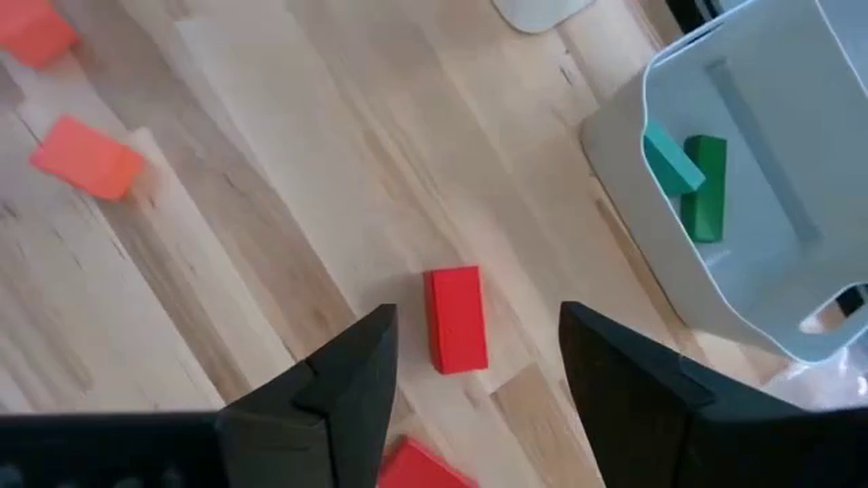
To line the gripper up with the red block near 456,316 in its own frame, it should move 3 millimetres left and 72 millimetres down.
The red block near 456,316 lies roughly 146 millimetres from the fingertips.
